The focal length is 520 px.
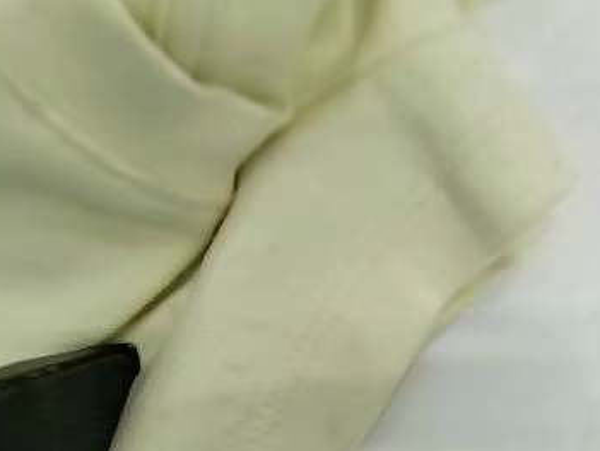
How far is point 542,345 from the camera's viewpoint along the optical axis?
10.5cm

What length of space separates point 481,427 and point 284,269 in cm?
5.5

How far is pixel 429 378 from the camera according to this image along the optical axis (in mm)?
106

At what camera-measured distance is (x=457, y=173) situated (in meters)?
0.092

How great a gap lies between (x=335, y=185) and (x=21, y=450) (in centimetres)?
6.1

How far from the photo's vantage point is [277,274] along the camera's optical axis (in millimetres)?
92

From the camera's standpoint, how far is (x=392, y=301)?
0.092 meters

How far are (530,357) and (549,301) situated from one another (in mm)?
14

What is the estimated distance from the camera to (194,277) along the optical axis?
0.341ft

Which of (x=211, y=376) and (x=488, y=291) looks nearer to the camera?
(x=211, y=376)

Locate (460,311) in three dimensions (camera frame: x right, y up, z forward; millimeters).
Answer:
(35, -18, 109)

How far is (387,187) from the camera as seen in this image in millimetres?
94

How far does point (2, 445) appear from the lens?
6.9 centimetres

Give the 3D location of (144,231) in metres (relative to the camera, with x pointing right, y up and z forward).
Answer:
(-0.027, -0.002, 0.100)

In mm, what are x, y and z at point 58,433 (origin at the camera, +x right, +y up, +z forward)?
(-35, -31, 79)

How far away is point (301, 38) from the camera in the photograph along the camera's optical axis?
9.0 cm

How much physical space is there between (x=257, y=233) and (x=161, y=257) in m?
0.020

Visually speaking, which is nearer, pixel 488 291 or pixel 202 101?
pixel 202 101

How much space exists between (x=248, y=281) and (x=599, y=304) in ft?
0.254

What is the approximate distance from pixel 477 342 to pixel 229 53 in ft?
0.238
